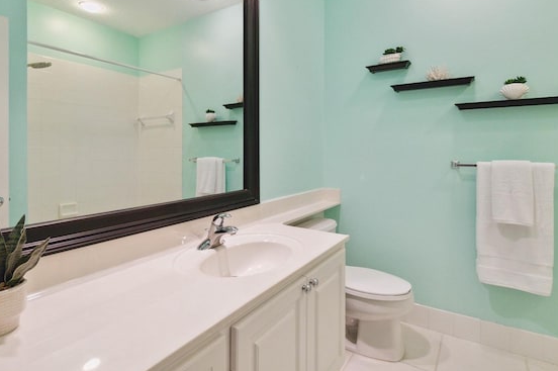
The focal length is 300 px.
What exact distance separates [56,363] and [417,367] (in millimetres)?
1749

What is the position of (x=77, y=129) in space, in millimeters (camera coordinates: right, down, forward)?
(-655, -181, 983)

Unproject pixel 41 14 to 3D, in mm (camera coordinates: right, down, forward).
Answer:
(-697, -503, 878)

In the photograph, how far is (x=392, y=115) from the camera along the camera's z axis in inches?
81.7

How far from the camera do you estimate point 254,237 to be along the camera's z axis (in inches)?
55.2

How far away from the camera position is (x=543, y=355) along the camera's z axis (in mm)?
1730

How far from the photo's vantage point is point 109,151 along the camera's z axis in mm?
1095

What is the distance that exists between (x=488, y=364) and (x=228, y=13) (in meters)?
2.35

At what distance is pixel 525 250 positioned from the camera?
1.67 metres

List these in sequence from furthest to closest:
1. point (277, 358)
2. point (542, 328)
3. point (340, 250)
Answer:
1. point (542, 328)
2. point (340, 250)
3. point (277, 358)

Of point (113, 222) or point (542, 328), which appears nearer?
point (113, 222)

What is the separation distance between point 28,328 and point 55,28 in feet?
2.74

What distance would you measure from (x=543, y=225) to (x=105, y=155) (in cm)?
211

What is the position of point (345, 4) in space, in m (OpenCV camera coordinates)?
(0.49, -1.34, 2.21)

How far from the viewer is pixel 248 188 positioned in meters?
1.63

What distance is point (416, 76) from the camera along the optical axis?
197cm

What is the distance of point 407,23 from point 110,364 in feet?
7.57

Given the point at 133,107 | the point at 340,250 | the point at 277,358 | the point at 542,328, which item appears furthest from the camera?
the point at 542,328

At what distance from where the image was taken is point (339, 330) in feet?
4.57

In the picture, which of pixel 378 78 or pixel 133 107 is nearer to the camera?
pixel 133 107

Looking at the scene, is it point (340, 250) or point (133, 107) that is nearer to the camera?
point (133, 107)

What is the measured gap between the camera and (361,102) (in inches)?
86.0

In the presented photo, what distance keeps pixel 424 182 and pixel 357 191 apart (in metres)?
0.46
